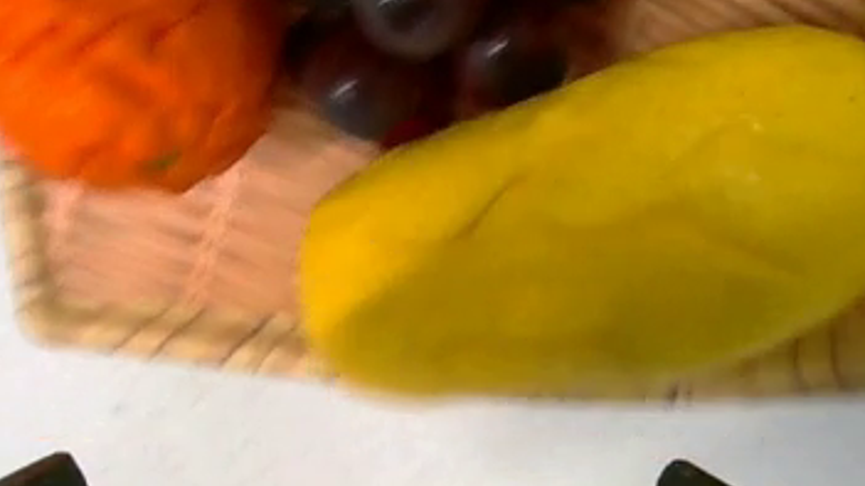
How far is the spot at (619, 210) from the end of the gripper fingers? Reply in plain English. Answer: Straight-line range from the fingertips to the spot at (619, 210): 5.7 cm.
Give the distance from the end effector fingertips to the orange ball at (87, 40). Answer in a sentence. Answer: The orange ball at (87, 40) sits 9.0 cm from the gripper's fingertips.
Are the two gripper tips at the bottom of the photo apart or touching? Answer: apart
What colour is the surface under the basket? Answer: The surface is white.
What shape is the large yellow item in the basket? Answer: long and rounded, like an oval
